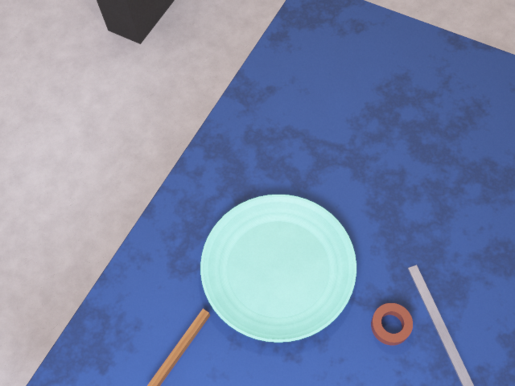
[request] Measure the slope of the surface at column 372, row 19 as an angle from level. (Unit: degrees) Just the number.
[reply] 0
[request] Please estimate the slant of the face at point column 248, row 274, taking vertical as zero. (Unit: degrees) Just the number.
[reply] 90
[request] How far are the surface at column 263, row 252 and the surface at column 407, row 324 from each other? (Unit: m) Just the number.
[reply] 0.234
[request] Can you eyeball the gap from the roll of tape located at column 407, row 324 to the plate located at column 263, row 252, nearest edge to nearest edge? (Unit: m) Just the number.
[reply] 0.040
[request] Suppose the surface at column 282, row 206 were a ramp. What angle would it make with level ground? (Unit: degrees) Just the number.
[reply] 24
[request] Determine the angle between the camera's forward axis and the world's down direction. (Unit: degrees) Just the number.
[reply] 26
